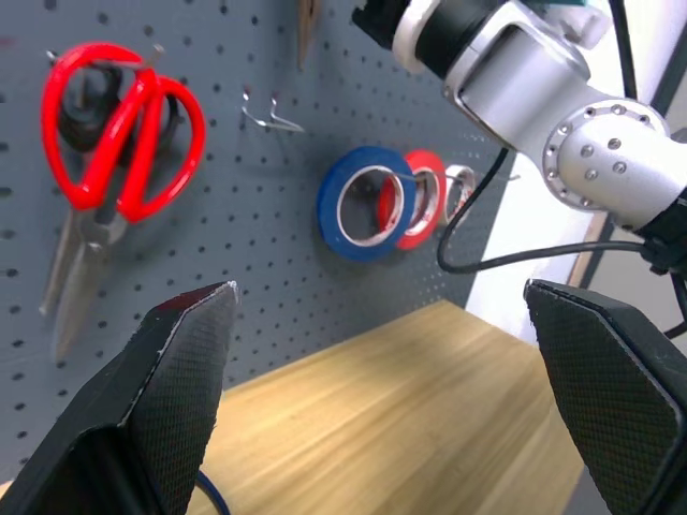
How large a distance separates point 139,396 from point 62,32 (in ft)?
0.788

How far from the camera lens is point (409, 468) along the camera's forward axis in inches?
14.36

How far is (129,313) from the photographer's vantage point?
1.021 feet

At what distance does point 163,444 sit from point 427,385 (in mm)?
446

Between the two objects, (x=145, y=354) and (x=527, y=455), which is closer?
(x=145, y=354)

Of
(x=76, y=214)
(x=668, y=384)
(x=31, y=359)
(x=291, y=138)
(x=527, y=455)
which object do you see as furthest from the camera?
(x=527, y=455)

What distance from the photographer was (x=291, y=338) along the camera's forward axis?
1.508 ft

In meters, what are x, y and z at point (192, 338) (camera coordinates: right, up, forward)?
(-0.028, -0.015, 0.078)

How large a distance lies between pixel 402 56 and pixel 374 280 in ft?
1.097

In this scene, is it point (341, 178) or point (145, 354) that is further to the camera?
point (341, 178)

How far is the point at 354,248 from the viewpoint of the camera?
1.440 feet

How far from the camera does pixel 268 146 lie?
13.40 inches

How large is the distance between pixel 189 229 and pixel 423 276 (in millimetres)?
417

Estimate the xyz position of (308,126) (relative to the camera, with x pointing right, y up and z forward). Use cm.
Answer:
(-2.9, 11.3, 36.2)

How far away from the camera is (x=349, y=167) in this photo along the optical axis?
378mm

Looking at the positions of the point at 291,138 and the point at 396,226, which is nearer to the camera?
the point at 291,138

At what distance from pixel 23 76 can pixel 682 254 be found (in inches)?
13.64

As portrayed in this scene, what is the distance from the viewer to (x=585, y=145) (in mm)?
216

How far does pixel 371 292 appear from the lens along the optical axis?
0.548m

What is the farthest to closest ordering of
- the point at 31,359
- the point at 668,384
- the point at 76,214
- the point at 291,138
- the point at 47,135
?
1. the point at 291,138
2. the point at 31,359
3. the point at 76,214
4. the point at 47,135
5. the point at 668,384

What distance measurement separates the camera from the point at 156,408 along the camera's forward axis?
6.4 cm

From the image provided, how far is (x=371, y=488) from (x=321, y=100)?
0.325 metres

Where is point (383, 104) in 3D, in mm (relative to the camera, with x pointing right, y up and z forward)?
(41, 153, 420)
